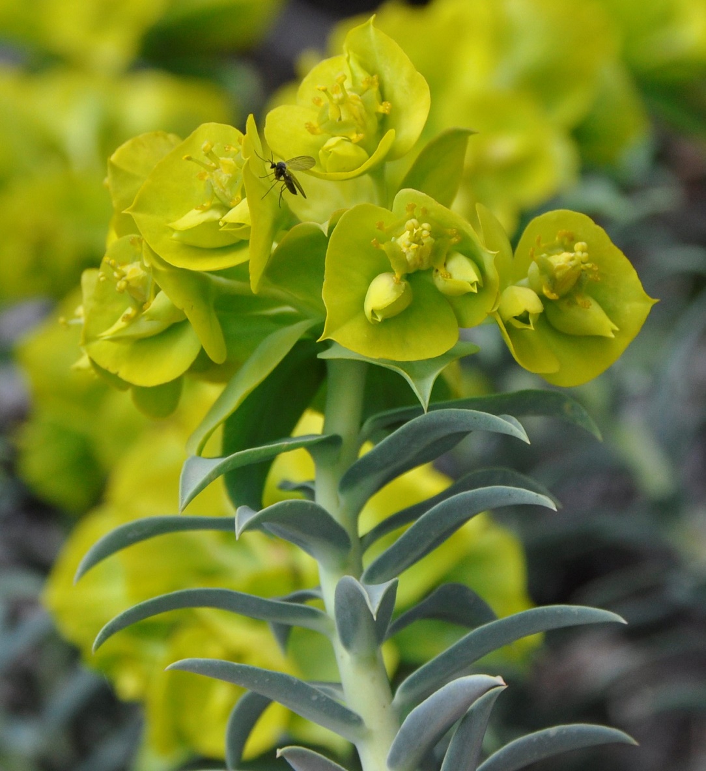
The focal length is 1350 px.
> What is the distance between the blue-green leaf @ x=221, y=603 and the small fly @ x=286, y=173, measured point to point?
1.3 inches or so.
